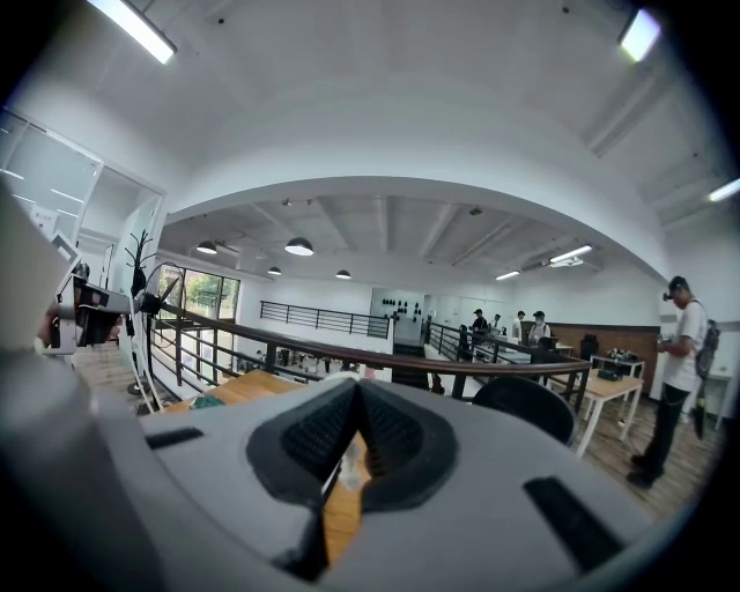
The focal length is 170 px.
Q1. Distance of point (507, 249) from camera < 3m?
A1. No

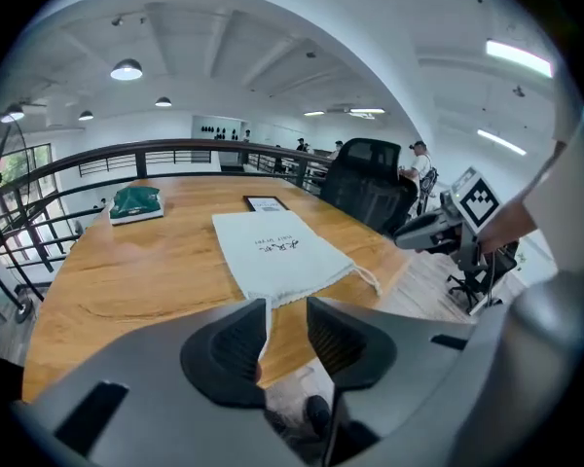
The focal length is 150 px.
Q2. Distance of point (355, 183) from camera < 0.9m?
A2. Yes

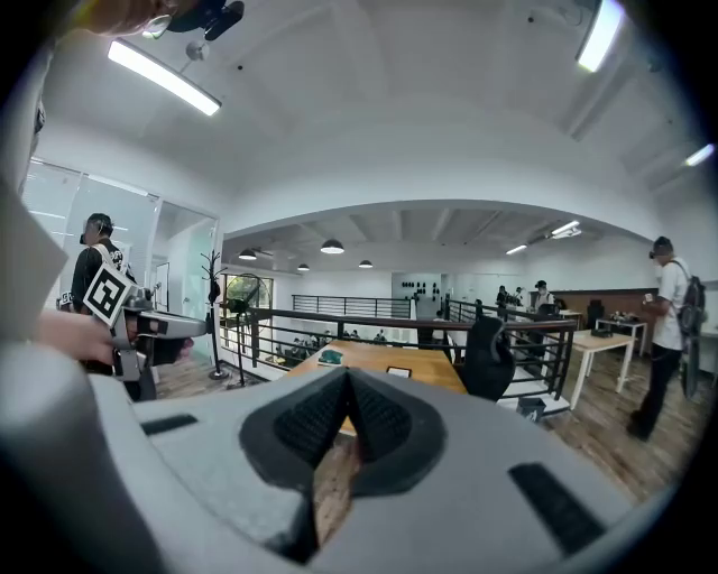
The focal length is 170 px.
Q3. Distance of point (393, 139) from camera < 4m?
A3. Yes

